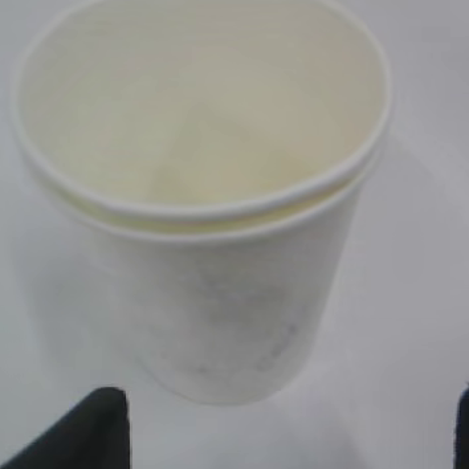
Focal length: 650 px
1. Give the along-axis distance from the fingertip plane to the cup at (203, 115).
72 mm
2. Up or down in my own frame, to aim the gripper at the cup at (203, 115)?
up
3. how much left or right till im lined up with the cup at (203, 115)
23 mm to the left
